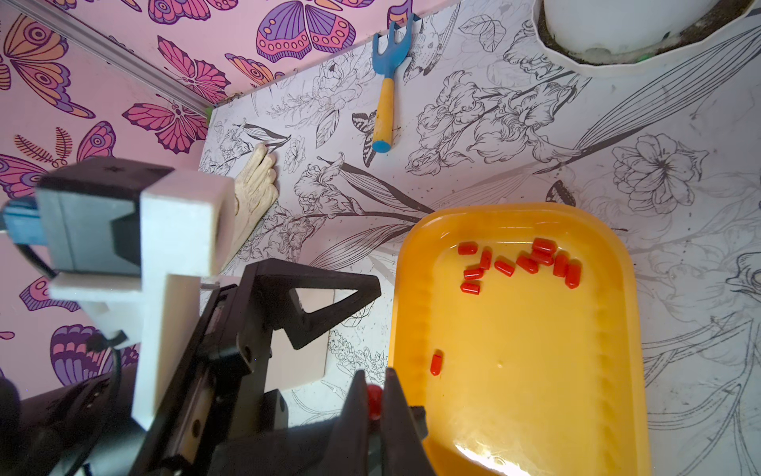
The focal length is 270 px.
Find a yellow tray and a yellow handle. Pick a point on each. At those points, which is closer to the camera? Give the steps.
Yellow tray: pixel (535, 397), depth ≈ 22.9 cm
Yellow handle: pixel (384, 119), depth ≈ 35.4 cm
Comparison: 22.9 < 35.4
Answer: yellow tray
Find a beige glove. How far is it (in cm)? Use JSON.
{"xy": [255, 189], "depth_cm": 50.3}
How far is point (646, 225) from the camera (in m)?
0.216
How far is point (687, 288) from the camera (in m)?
0.196
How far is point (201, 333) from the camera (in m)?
0.135
